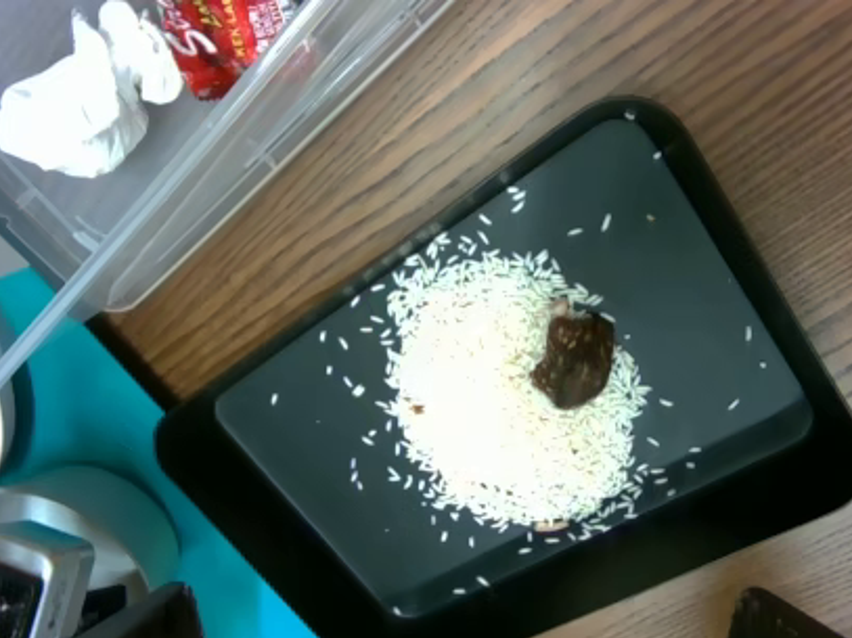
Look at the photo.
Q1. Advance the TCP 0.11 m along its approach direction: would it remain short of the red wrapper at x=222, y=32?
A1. yes

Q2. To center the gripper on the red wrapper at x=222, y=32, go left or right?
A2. To grasp the red wrapper at x=222, y=32, the jaws have to slide left.

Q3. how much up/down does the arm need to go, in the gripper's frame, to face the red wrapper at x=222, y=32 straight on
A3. In the gripper's frame, the red wrapper at x=222, y=32 sits relative to its pointing line, up or down, at 0.083 m up.

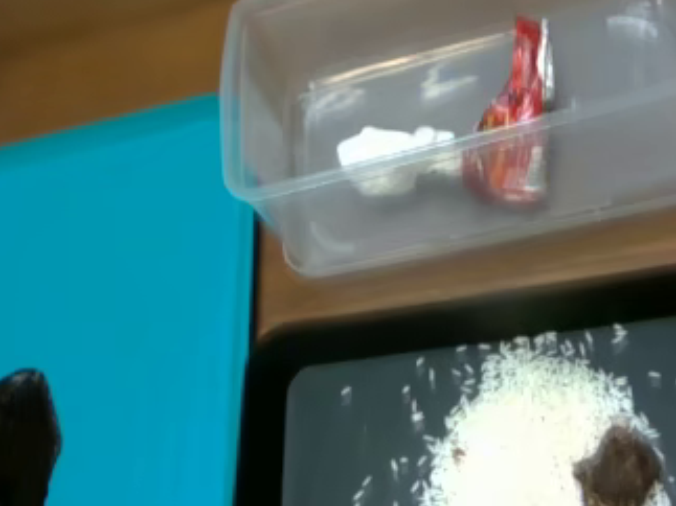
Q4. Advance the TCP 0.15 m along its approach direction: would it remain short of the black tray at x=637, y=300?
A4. yes

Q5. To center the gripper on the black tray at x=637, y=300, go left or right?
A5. To grasp the black tray at x=637, y=300, the jaws have to slide right.

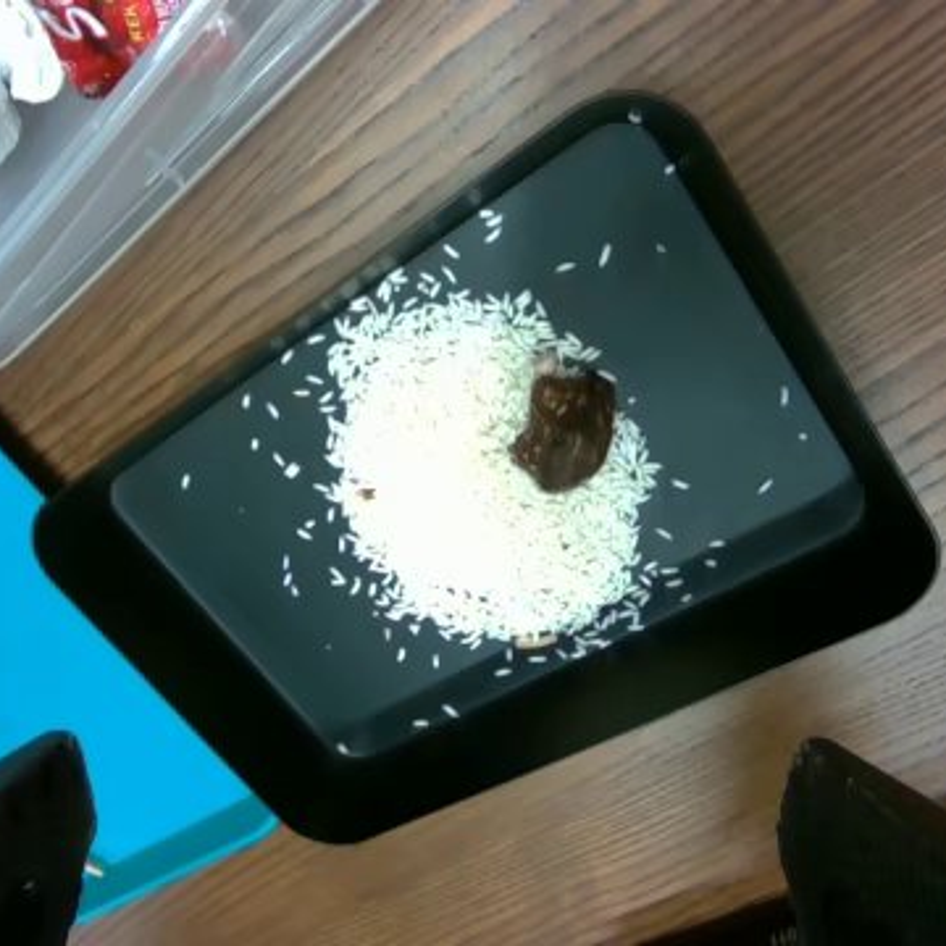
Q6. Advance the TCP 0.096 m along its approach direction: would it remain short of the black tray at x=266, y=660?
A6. yes

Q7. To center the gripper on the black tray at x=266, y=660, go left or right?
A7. To grasp the black tray at x=266, y=660, the jaws have to slide left.

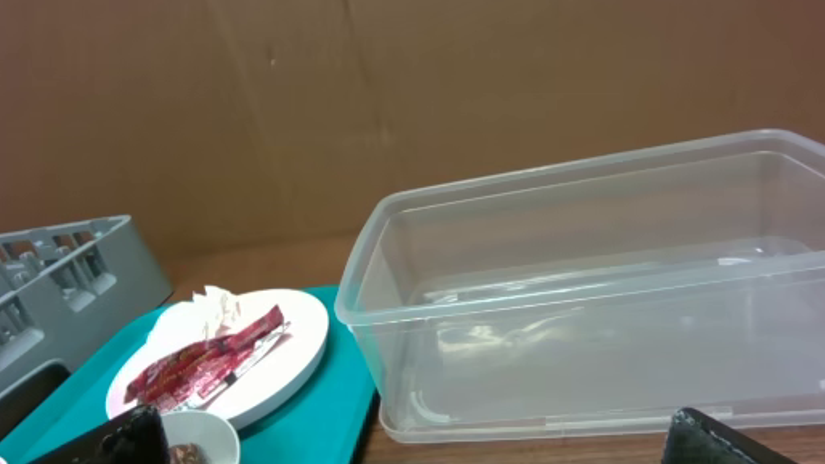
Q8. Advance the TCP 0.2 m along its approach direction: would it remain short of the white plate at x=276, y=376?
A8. yes

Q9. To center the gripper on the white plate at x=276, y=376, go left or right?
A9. To grasp the white plate at x=276, y=376, the jaws have to slide left.

